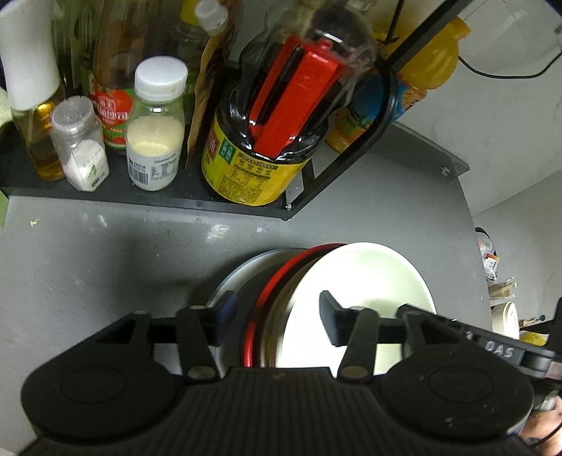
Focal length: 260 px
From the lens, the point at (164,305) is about 21.8 centimeters away.
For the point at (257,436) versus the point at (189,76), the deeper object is the point at (189,76).
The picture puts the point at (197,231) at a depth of 25.6 centimeters.
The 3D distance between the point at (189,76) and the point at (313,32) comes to 11.0 centimeters.
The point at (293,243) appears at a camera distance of 29.8 centimeters.
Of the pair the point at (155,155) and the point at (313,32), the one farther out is the point at (155,155).
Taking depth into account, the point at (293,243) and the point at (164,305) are 15.4 centimeters apart.
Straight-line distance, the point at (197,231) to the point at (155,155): 9.2 centimeters.
